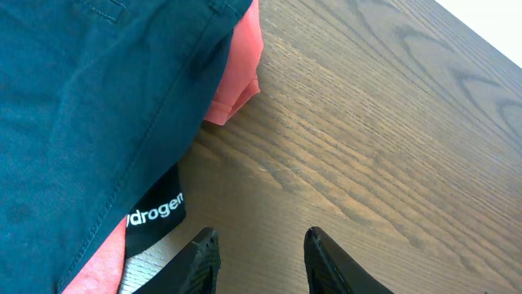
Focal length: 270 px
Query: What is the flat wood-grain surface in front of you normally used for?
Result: Putting things on
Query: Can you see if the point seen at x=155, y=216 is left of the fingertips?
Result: Yes
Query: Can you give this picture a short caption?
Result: Folded fabrics on a wood-grain surface
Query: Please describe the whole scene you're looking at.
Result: You are looking down at a wood-grain surface with a heap of fabric on its left side. A dark blue cloth lies over pinkish-red cloth, and a black piece with pale lettering pokes out from beneath. The tips of your two black gripper fingers show at the bottom, and a pale area lies beyond the surface at the top right.
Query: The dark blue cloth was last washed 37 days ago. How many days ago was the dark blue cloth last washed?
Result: The dark blue cloth was last washed 37 days ago.
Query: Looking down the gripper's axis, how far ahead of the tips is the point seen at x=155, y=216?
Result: 65 millimetres
